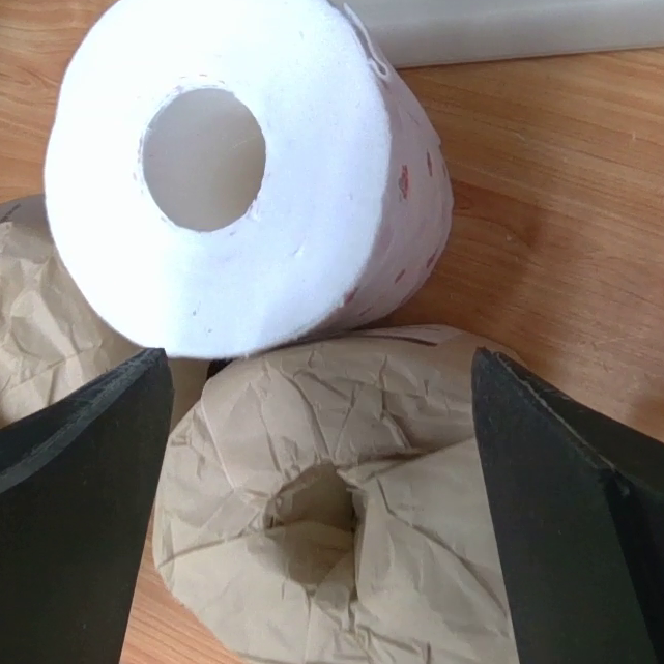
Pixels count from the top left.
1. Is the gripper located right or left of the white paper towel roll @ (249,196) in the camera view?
Right.
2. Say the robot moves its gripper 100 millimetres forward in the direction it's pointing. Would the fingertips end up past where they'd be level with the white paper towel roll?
Yep.
